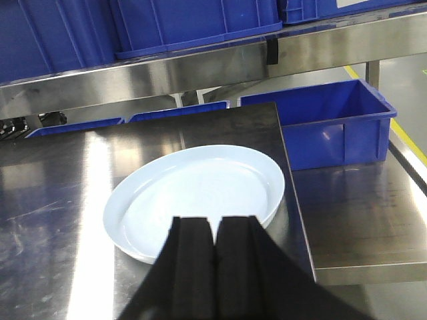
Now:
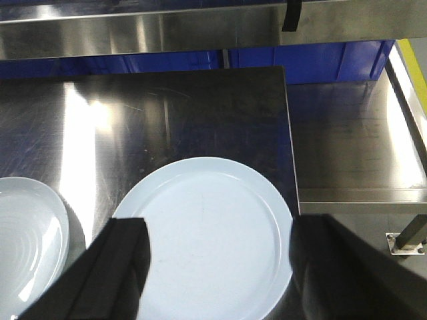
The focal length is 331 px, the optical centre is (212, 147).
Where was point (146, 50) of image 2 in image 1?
[160, 92]
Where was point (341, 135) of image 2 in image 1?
[358, 206]
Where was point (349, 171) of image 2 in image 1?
[373, 237]
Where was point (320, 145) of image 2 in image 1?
[338, 217]
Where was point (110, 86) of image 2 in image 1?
[129, 129]
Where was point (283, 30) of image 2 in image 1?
[267, 63]
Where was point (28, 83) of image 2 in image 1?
[61, 136]
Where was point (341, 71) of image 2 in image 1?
[346, 151]
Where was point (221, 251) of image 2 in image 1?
[217, 206]
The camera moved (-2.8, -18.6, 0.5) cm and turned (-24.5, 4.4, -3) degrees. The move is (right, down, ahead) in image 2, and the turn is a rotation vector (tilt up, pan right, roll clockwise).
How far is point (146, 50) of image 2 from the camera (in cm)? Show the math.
Match in image 1: (160, 92)
Lens distortion: small
Without the rotation = (160, 92) rotated by (24.5, -4.4, 3) degrees = (128, -83)
Parallax in y = -83 - 50 = -133 px
Pixels from centre = -83 - 147 = -230 px
Depth = (focal length * move down - pixels from centre * move ahead) / parallax = (331 * (-18.6) - (-230) * 0.5) / (-133) = (-6156.6 - (-115)) / (-133) = -6041.6 / (-133) = 45.4 cm
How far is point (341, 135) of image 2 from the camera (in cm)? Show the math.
Match in image 1: (358, 206)
Lens distortion: small
Without the rotation = (358, 206) rotated by (24.5, -4.4, 3) degrees = (330, 69)
Parallax in y = 69 - 135 = -66 px
Pixels from centre = 69 - 147 = -78 px
Depth = (focal length * move down - pixels from centre * move ahead) / parallax = (331 * (-18.6) - (-78) * 0.5) / (-66) = (-6156.6 - (-39)) / (-66) = -6117.6 / (-66) = 92.7 cm
